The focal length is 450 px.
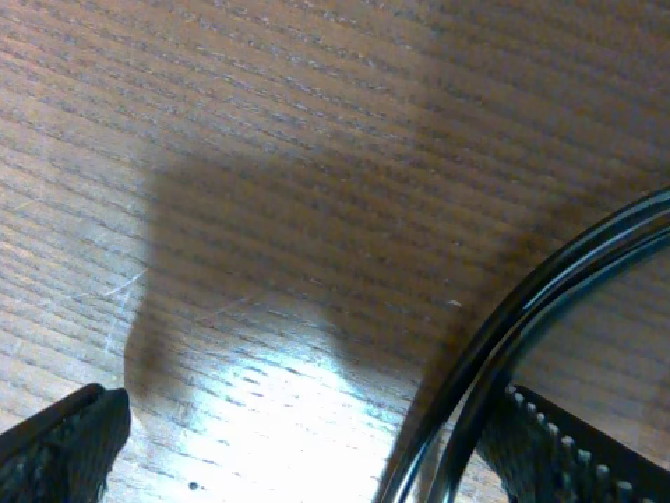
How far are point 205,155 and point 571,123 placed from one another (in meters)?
0.070

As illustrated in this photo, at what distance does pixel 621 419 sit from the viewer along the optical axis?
9.8 cm

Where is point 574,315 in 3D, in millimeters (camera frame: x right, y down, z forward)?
(48, 13, 93)

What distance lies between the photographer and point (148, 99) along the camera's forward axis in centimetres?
8.7

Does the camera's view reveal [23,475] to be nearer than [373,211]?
Yes

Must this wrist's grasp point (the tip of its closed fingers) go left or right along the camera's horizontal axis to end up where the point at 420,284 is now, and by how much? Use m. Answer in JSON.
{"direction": "right", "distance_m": 0.024}

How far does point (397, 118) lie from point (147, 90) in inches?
1.93

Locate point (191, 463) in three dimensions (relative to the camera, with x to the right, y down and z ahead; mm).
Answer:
(-33, 49, 103)

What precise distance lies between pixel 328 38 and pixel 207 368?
0.072 metres

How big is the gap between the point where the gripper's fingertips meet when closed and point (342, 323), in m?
0.021

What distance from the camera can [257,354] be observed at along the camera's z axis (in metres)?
0.097

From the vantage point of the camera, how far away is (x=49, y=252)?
94 mm

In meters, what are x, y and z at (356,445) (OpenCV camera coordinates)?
(0.005, 0.043, 0.101)

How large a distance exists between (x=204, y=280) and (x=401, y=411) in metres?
0.051

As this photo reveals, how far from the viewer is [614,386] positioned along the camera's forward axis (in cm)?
9.6

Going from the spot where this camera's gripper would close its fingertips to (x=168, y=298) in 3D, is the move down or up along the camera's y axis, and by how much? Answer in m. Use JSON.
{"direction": "up", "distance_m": 0.024}

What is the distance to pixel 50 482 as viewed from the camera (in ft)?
0.240

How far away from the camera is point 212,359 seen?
98 millimetres

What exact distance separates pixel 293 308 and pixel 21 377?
6.7 centimetres

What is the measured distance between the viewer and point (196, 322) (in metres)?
0.096

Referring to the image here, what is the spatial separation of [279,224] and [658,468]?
7.1cm

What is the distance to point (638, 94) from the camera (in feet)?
0.278

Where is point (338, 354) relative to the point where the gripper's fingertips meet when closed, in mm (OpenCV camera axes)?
(8, -12, 2)

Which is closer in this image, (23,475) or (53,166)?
(23,475)

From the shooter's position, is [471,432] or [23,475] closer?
[23,475]
